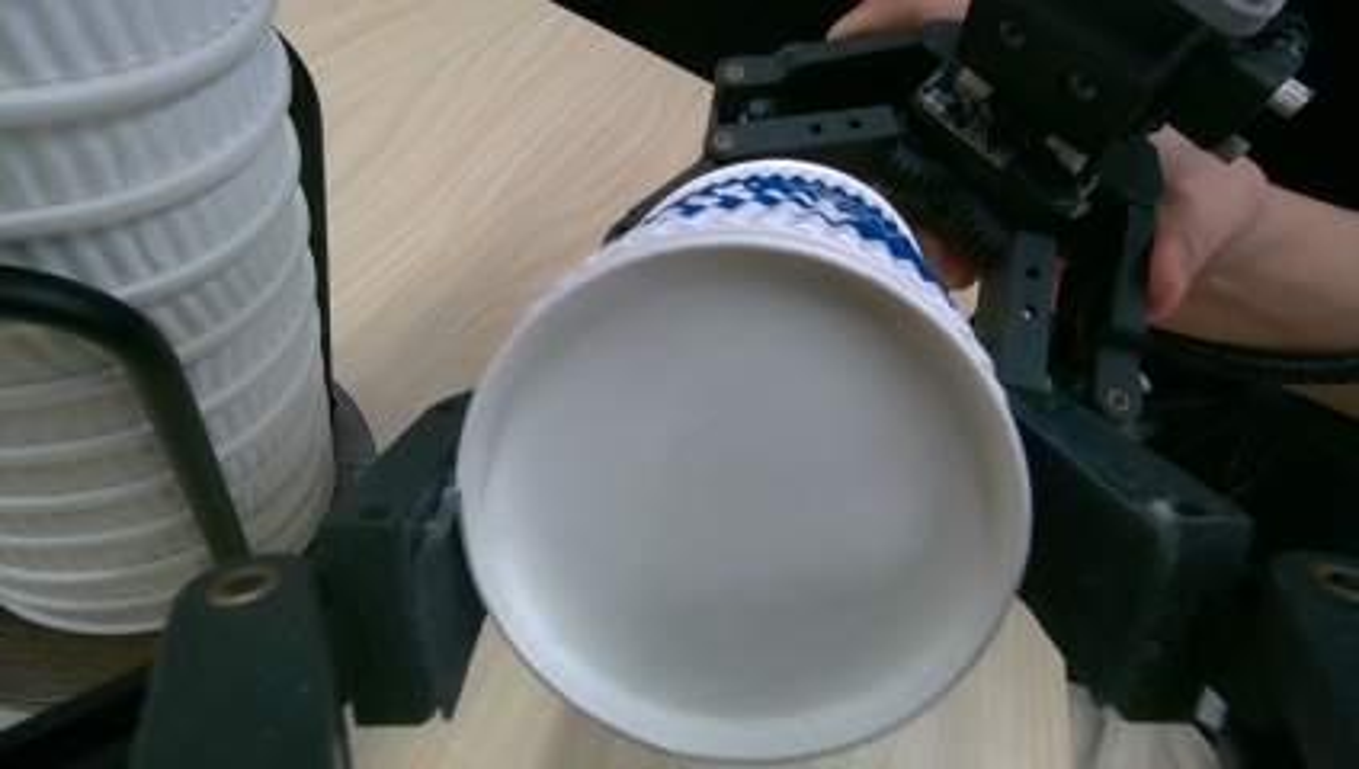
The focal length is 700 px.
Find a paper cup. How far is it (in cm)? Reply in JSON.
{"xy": [742, 479], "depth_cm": 7.7}
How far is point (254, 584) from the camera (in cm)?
6.3
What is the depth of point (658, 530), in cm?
7.8
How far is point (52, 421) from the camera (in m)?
0.103
